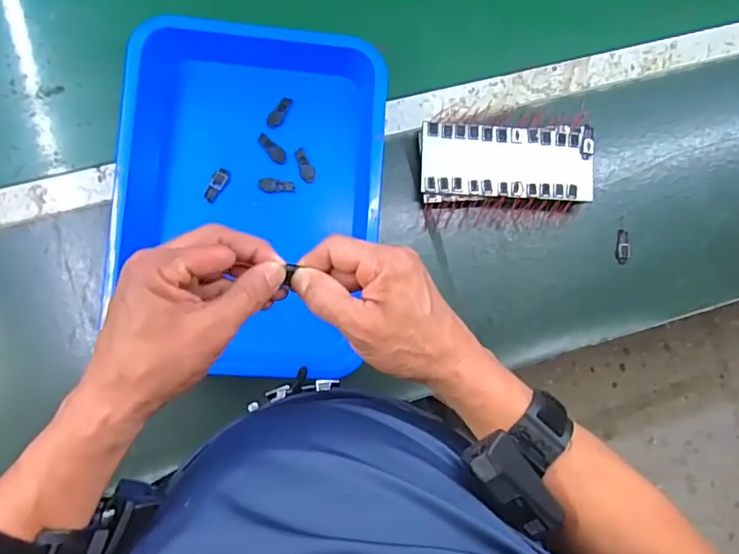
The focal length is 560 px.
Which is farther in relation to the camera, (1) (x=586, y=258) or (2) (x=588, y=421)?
(2) (x=588, y=421)

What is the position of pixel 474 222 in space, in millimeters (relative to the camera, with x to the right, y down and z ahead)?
(124, -65, 644)

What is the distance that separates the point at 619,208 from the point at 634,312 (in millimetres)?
126

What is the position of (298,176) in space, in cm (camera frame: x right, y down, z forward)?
(-7.8, -11.3, 63.2)

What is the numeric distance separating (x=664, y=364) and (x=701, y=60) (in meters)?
0.94

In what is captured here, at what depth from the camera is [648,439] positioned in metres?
1.39

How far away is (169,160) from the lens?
629 millimetres

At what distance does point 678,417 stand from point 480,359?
4.182ft

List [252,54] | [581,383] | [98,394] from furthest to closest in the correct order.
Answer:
[581,383] → [252,54] → [98,394]

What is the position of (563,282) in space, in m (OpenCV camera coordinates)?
(0.230, 0.006, 0.641)

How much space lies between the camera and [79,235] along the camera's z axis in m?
0.63

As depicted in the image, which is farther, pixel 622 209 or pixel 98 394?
pixel 622 209

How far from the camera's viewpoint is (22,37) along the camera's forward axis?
1190 millimetres

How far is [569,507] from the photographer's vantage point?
0.36 metres

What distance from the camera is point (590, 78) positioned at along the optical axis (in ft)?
2.17

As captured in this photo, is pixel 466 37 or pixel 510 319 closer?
pixel 510 319

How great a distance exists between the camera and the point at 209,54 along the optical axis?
61.7cm

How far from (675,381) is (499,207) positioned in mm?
1057

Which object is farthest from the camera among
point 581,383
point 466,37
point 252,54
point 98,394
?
point 581,383

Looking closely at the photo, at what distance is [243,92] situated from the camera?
2.069ft

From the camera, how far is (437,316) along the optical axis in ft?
1.22

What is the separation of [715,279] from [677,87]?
243 millimetres

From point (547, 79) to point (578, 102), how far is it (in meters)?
0.05
